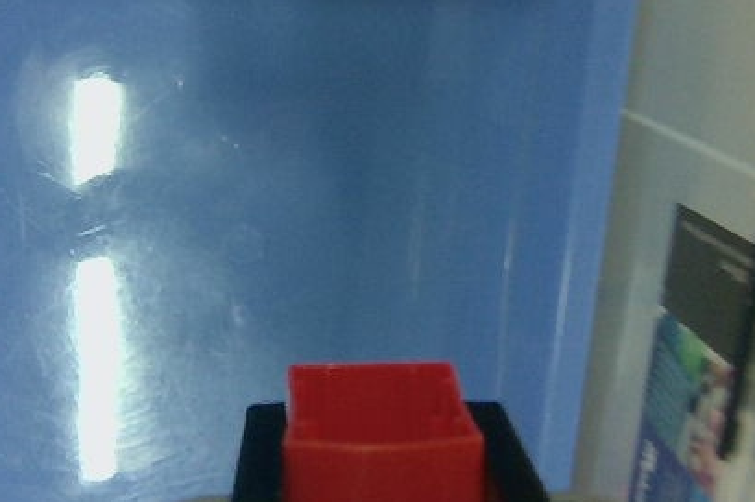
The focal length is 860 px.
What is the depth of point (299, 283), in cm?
33.1
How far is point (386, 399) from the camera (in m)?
0.15
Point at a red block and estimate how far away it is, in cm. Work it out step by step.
Position in the image: (383, 477)
Opposite edges: (283, 474), (486, 474)
Apparent span = 486 - 283 = 203 px
Physical span: about 3.0 cm
Distance from the camera = focal length * physical span / apparent span = 860 * 3.0 / 203 = 12.7 cm
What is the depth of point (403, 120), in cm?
32.3
